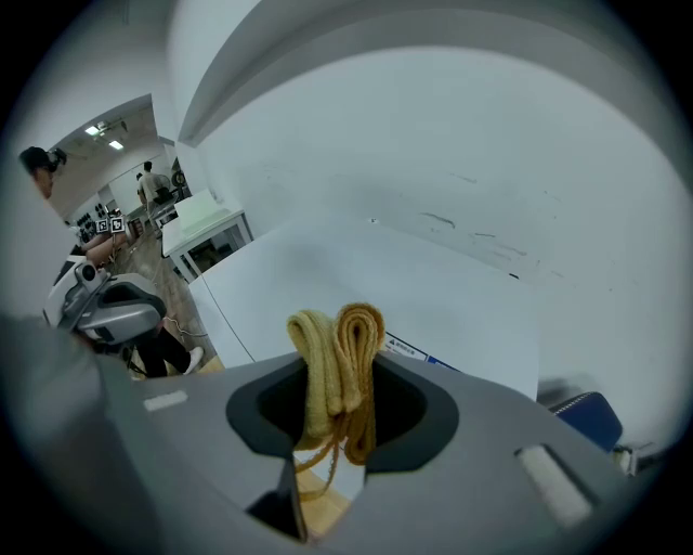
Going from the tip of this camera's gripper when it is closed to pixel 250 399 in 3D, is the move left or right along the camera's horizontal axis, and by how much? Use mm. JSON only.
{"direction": "left", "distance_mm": 29}

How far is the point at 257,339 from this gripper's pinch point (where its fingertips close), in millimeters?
81

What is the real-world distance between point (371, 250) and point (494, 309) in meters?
0.173

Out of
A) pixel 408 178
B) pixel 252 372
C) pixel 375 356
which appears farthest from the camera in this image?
pixel 408 178

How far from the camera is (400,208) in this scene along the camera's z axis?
368mm

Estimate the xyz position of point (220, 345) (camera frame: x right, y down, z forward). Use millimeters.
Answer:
(-124, 71, 130)

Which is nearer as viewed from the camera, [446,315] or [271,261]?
[446,315]

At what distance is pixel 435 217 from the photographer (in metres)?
0.325

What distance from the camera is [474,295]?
16.3cm

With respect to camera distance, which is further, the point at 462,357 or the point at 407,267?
the point at 407,267

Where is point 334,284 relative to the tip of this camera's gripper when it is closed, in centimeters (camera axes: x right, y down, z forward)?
(-0.7, -4.0, 8.0)

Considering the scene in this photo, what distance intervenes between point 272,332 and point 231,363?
0.049 metres

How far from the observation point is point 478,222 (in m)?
0.271

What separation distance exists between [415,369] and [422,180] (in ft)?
1.164

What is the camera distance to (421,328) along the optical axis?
0.140 meters

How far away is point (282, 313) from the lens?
6.19 inches

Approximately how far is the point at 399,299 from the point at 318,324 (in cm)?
10.6

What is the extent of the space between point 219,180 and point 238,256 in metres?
1.407

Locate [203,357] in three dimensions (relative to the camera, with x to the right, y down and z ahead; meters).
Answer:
(-1.181, 0.696, 1.002)

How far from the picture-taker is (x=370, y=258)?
0.712 ft

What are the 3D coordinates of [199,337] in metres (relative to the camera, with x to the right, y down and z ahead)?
(-1.306, 0.578, 1.112)

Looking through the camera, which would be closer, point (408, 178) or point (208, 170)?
point (408, 178)

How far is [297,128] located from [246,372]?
60.3 cm

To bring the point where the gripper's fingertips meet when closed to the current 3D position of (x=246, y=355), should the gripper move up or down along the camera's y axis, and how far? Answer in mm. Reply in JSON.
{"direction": "down", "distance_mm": 20}

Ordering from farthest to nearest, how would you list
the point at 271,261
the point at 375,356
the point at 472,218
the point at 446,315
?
the point at 472,218, the point at 271,261, the point at 446,315, the point at 375,356

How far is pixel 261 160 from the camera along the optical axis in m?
0.588

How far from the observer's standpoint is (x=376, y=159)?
33.2 centimetres
